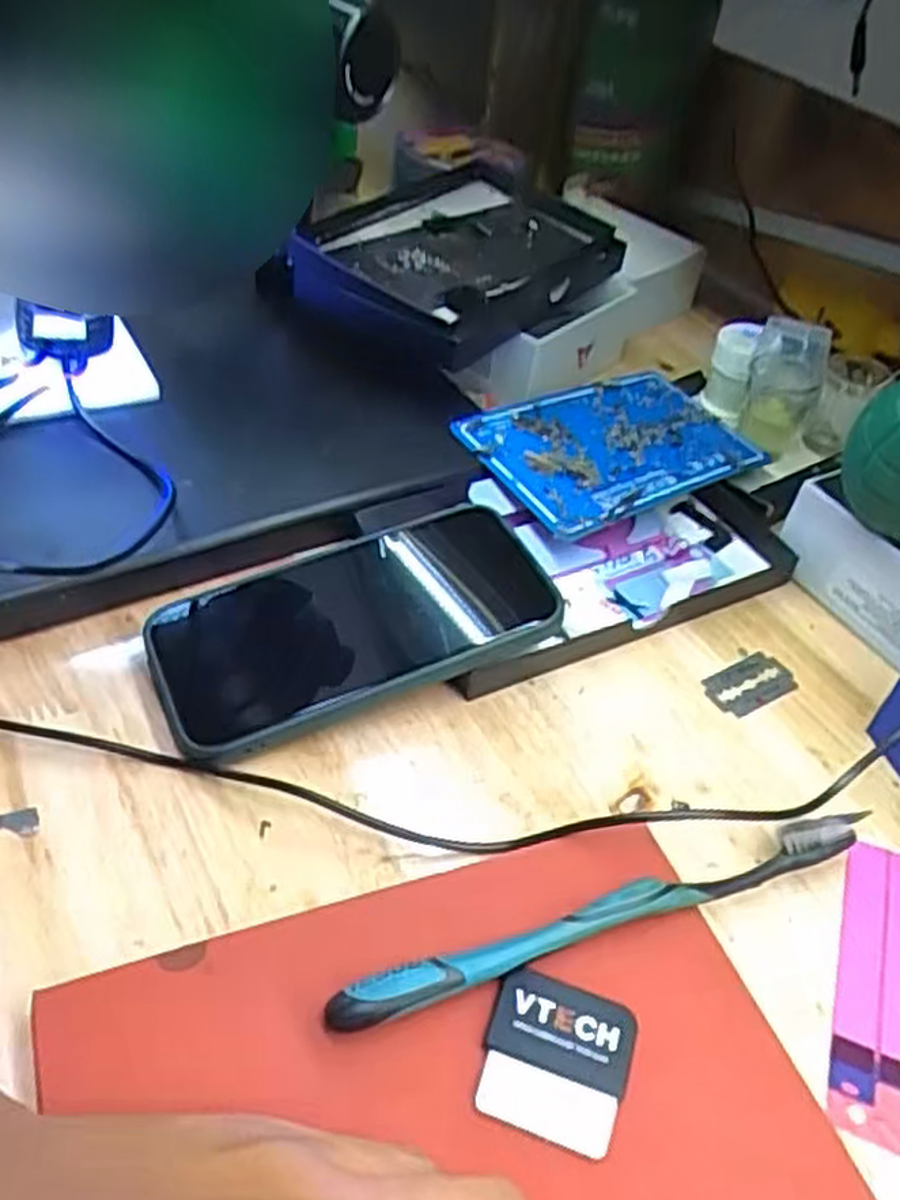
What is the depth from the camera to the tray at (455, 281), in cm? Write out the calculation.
Opposite edges: (328, 320), (600, 220)
Real span across the line of sight ≈ 15.9 cm
Apparent span = √((600 - 328)² + (320 - 220)²) = 290 px
Focal length ≈ 960 px
Distance = focal length · real span / apparent span = 960 · 15.9 / 290 = 52.6 cm
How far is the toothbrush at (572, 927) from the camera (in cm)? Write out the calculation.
Opposite edges: (321, 1017), (865, 817)
Real span across the line of sight ≈ 17.8 cm
Apparent span = √((865 - 321)² + (1017 - 817)²) = 580 px
Distance = focal length · real span / apparent span = 960 · 17.8 / 580 = 29.5 cm
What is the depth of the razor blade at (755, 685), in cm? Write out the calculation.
Opposite edges: (712, 703), (784, 666)
Real span across the line of sight ≈ 3.4 cm
Apparent span = √((784 - 712)² + (703 - 666)²) = 81 px
Distance = focal length · real span / apparent span = 960 · 3.4 / 81 = 40.3 cm
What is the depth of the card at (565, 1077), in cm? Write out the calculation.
Opposite edges: (575, 987), (533, 1137)
Real span across the line of sight ≈ 4.3 cm
Apparent span = √((575 - 533)² + (1137 - 987)²) = 156 px
Distance = focal length · real span / apparent span = 960 · 4.3 / 156 = 26.5 cm
